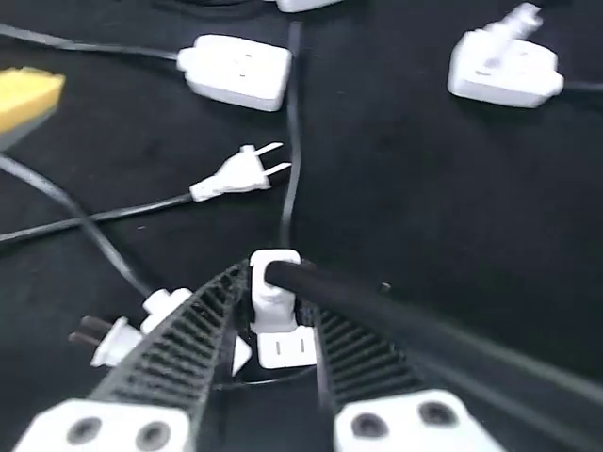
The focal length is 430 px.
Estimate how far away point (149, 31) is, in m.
0.25
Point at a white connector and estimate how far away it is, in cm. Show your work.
Pixel: (241, 174)
Edge pixels: (236, 154), (242, 191)
Size in pixels = sqrt((242 - 236)^2 + (191 - 154)^2) = 37 px
Real size ≈ 2.0 cm
Distance = focal length * real size / size in pixels = 430 * 2.0 / 37 = 23.2 cm
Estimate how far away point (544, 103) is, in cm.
24.8
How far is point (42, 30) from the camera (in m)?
0.25
